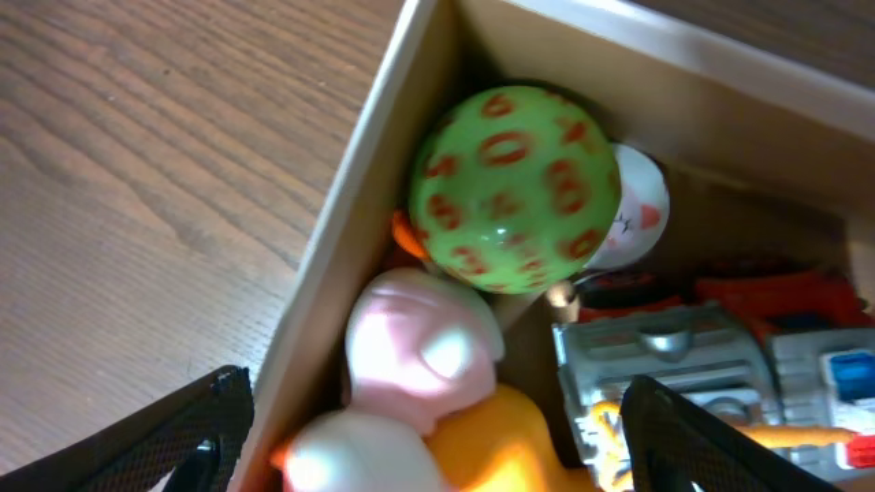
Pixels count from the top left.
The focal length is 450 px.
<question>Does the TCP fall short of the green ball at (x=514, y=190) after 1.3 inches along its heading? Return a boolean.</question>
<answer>true</answer>
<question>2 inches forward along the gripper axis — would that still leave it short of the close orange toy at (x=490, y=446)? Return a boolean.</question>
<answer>false</answer>
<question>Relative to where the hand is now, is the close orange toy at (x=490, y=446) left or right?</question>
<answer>right</answer>
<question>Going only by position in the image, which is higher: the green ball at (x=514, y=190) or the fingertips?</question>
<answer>the green ball at (x=514, y=190)</answer>
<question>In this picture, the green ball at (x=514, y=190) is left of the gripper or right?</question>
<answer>right</answer>
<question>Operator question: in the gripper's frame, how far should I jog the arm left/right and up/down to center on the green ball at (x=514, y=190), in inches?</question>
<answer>0.9 inches right; 1.3 inches up</answer>
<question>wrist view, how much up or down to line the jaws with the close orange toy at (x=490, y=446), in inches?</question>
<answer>1.8 inches down</answer>
